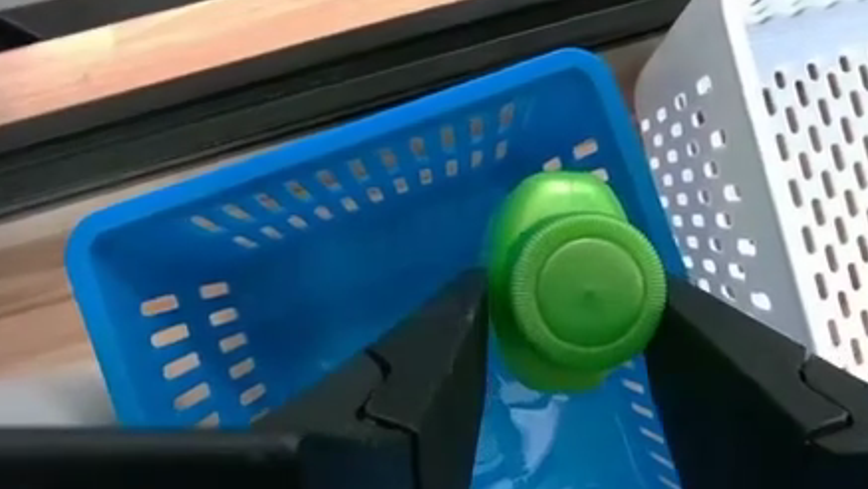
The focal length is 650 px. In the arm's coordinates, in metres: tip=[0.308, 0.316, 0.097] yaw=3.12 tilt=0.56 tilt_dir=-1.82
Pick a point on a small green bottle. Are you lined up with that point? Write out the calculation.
Small green bottle: pixel (575, 281)
Spot straight below the gripper: (568, 308)
Gap right in the image ~ -0.004 m
Gap up in the image ~ 0.003 m
Image right, in the arm's axes = (cos(yaw), sin(yaw)) = (cos(3.12), sin(3.12)) = (-1.000, 0.022)
Image up, in the arm's axes = (-sin(yaw), cos(yaw)) = (-0.022, -1.000)
Move = gap right * image right + gap up * image up = -0.004 * (-1.000, 0.022) + 0.003 * (-0.022, -1.000) = (0.004, -0.003) m
New position = tip + move = (0.308, 0.316) + (0.004, -0.003) = (0.312, 0.313) m
Length of the move = sqrt(0.004**2 + (-0.003)**2) = 0.005 m
Lined up (within 0.02 m)? 0.005 < 0.02, so yes
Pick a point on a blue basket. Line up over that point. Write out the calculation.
Blue basket: pixel (296, 263)
Spot straight below the gripper: (568, 308)
Gap right in the image ~ -0.059 m
Gap up in the image ~ 0.014 m
Image right, in the arm's axes = (cos(yaw), sin(yaw)) = (cos(3.12), sin(3.12)) = (-1.000, 0.022)
Image up, in the arm's axes = (-sin(yaw), cos(yaw)) = (-0.022, -1.000)
Move = gap right * image right + gap up * image up = -0.059 * (-1.000, 0.022) + 0.014 * (-0.022, -1.000) = (0.059, -0.015) m
New position = tip + move = (0.308, 0.316) + (0.059, -0.015) = (0.367, 0.301) m
Length of the move = sqrt(0.059**2 + (-0.015)**2) = 0.061 m
Lined up already (within 0.02 m)? 0.061 >= 0.02, so no
